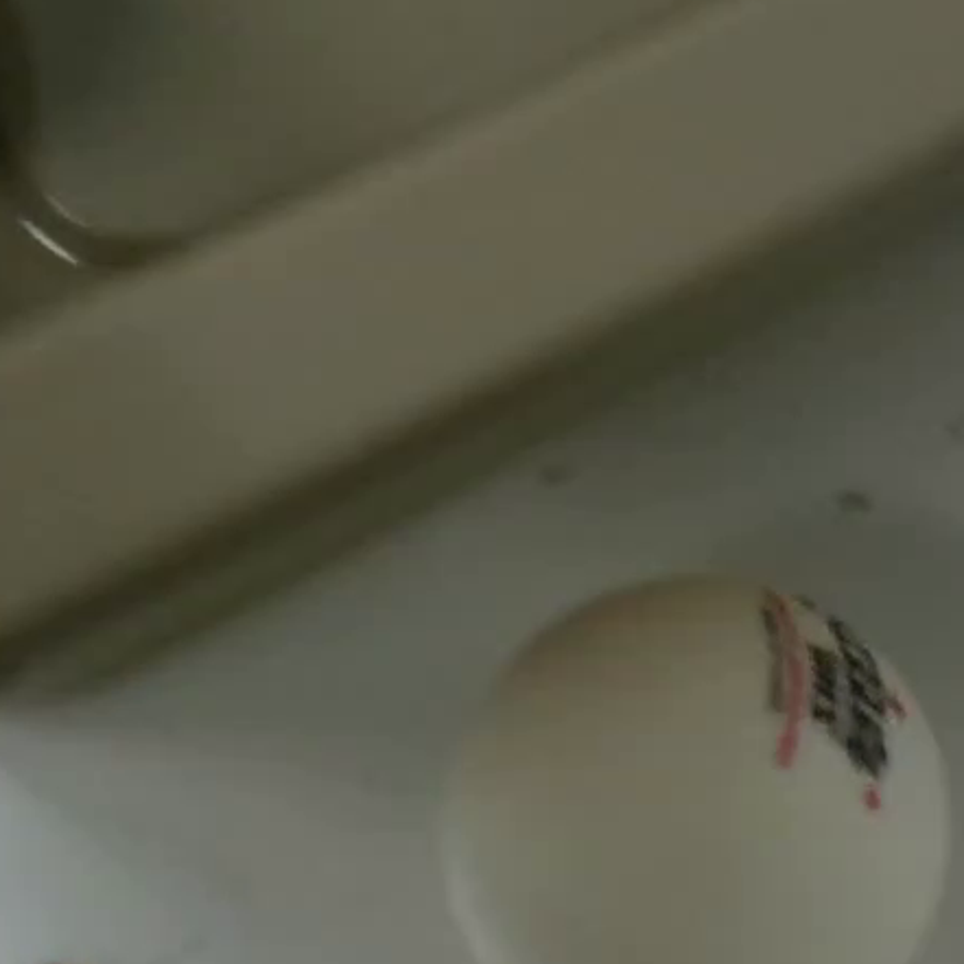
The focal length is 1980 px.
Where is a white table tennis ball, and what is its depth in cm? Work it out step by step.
Position in the image: (694, 792)
Edges: (482, 720), (920, 939)
Span in pixels = √((920 - 482)² + (939 - 720)²) = 490 px
Real span ≈ 3.6 cm
Distance = focal length × real span / span in pixels = 1980 × 3.6 / 490 = 14.5 cm
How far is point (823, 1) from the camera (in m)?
0.100
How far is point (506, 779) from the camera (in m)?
0.145
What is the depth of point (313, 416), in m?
0.092
